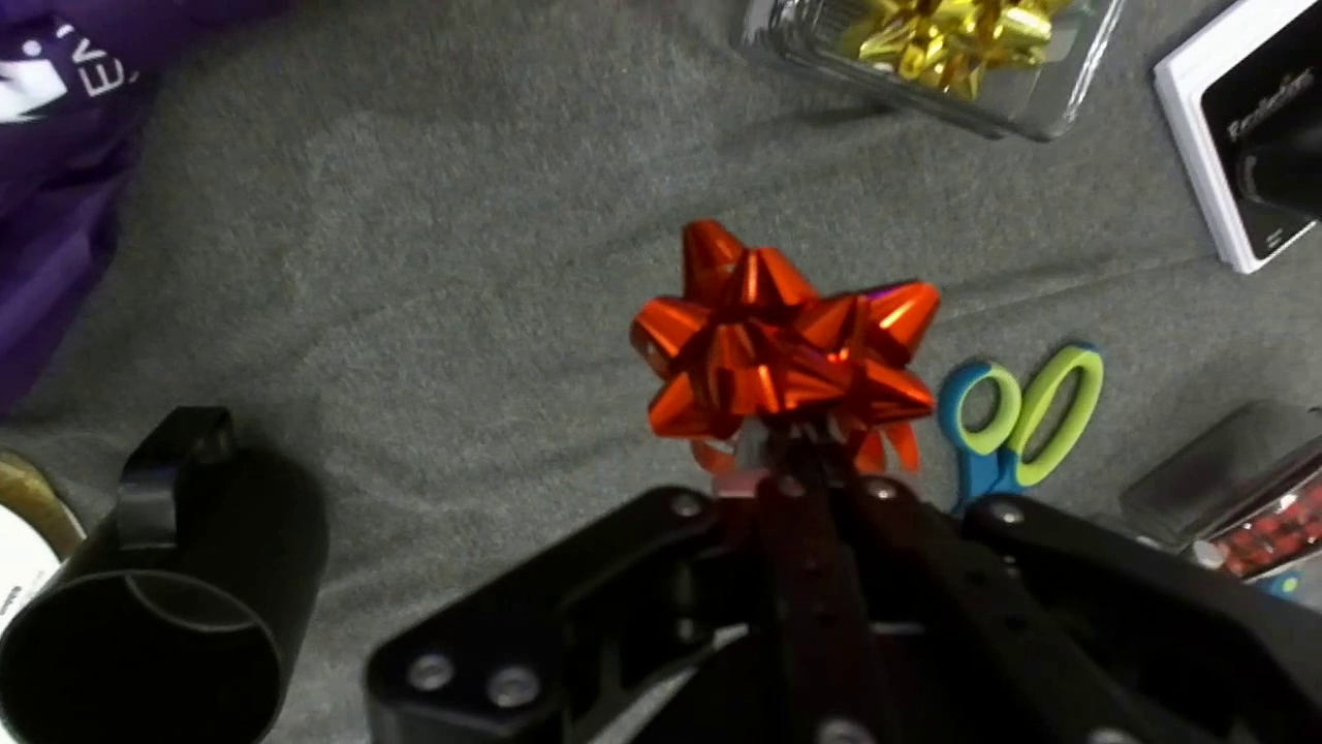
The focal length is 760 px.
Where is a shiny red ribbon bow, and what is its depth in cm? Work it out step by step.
Location: (759, 349)
Endpoints: (634, 324), (931, 410)
Span in the image = √((931 - 634)² + (410 - 324)²) = 309 px
Real span ≈ 6.3 cm
Depth = focal length × real span / span in the image = 760 × 6.3 / 309 = 15.5 cm
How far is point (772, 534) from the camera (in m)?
0.11
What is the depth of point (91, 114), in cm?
23.9
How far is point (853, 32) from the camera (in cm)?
23.4
